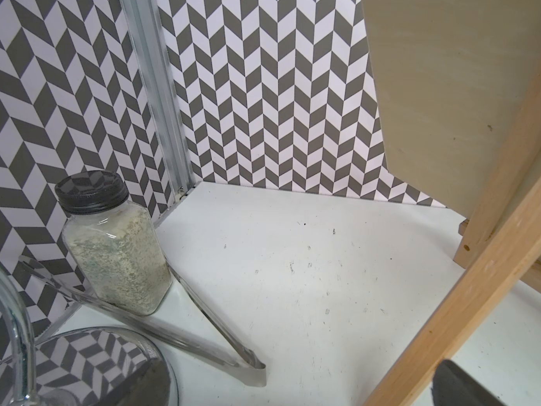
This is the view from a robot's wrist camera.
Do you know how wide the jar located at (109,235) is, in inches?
The jar located at (109,235): about 2.9 inches.
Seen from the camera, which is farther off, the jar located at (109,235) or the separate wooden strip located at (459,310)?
The jar is deeper.
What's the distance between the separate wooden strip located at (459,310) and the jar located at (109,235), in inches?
It's about 10.1 inches.
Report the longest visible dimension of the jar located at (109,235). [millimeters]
I make the jar located at (109,235) about 140 millimeters.
